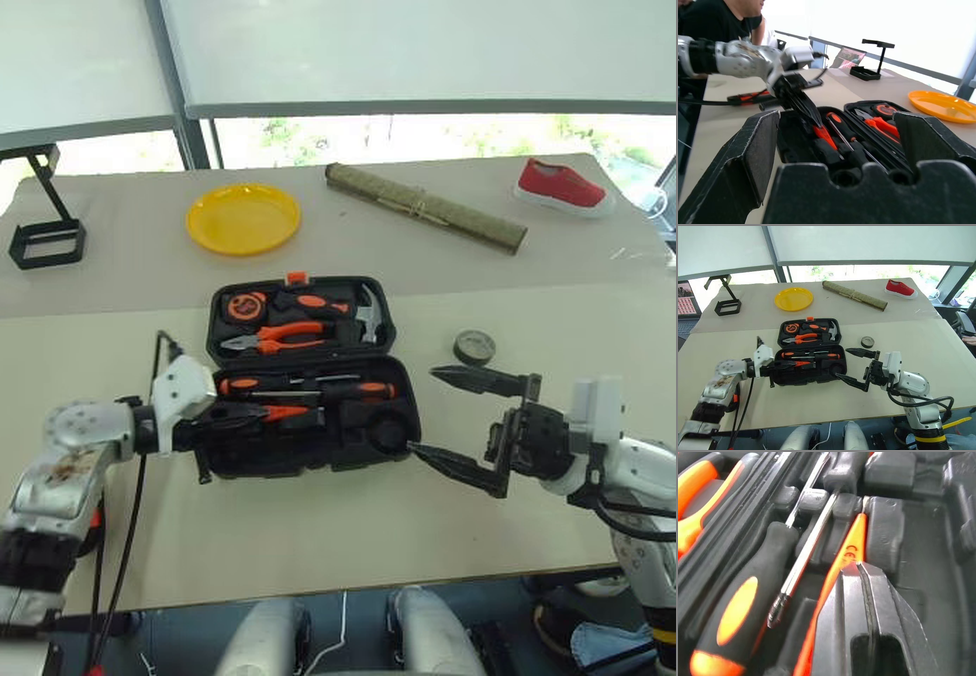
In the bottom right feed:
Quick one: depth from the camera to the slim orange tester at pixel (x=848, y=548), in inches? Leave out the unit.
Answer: 5
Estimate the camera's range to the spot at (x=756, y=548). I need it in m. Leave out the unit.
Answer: 0.13
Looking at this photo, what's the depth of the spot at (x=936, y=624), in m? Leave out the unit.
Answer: 0.10
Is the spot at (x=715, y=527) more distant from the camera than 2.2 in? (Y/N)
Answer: Y
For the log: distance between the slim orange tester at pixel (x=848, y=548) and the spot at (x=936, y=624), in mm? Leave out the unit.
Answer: 56
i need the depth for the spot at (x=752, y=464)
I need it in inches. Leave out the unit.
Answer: 6
